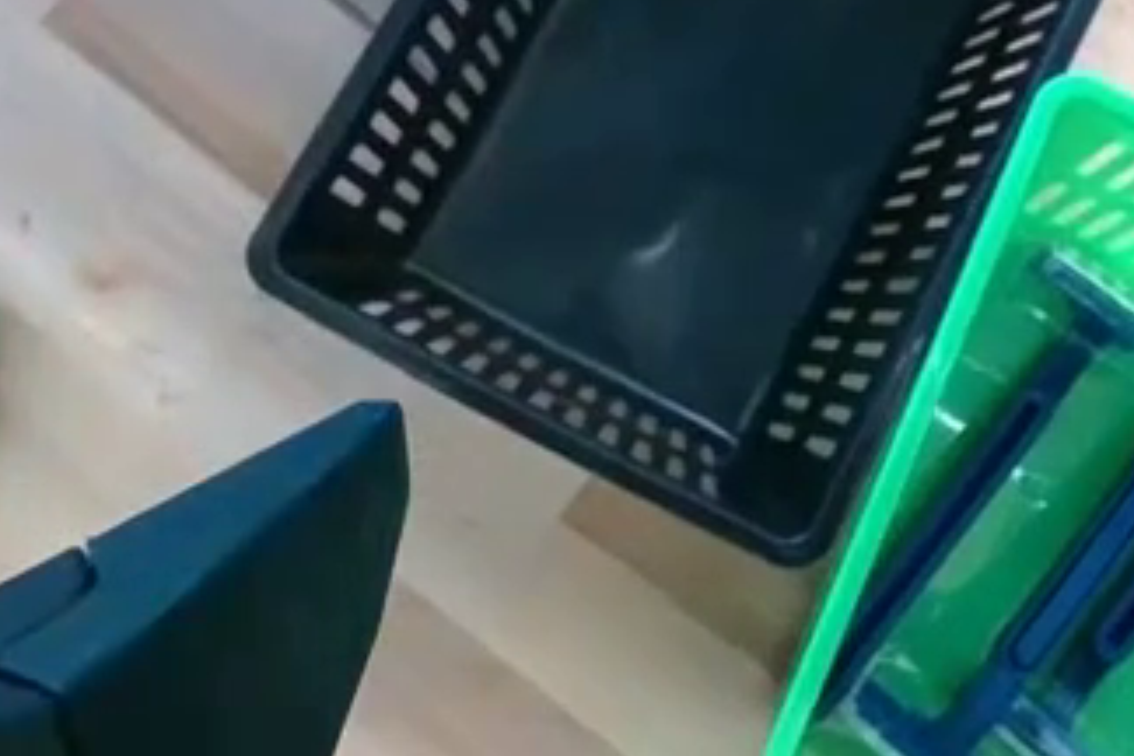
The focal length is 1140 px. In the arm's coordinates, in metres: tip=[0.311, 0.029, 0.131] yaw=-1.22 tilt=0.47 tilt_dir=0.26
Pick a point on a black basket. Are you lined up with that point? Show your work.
Black basket: at (712, 134)
Going straight down, the gripper lands at: (735, 434)
Offset right in the image ~ -0.004 m
Offset up in the image ~ 0.067 m
Image right, in the arm's axes = (cos(yaw), sin(yaw)) = (cos(-1.22), sin(-1.22)) = (0.344, -0.939)
Image up, in the arm's axes = (-sin(yaw), cos(yaw)) = (0.939, 0.344)
Move = offset right * image right + offset up * image up = -0.004 * (0.344, -0.939) + 0.067 * (0.939, 0.344) = (0.062, 0.027) m
Target = tip + move = (0.311, 0.029) + (0.062, 0.027) = (0.373, 0.056) m
Distance to move = sqrt(0.062**2 + 0.027**2) = 0.068 m
Lined up (within 0.02 m)? 0.068 >= 0.02, so no
